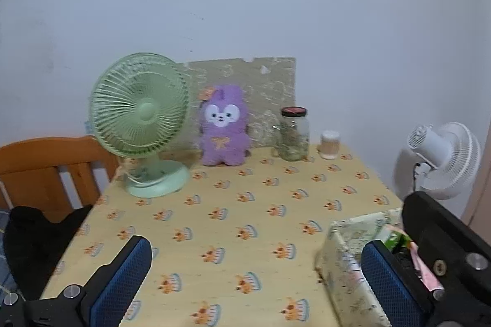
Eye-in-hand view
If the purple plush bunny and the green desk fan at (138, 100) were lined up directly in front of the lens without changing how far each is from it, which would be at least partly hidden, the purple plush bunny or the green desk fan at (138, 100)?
The purple plush bunny
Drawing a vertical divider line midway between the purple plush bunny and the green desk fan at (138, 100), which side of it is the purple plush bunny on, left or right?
Right
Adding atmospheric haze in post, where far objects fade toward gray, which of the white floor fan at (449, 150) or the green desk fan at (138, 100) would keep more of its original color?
The green desk fan
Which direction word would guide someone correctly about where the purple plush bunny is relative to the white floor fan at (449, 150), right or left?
Left
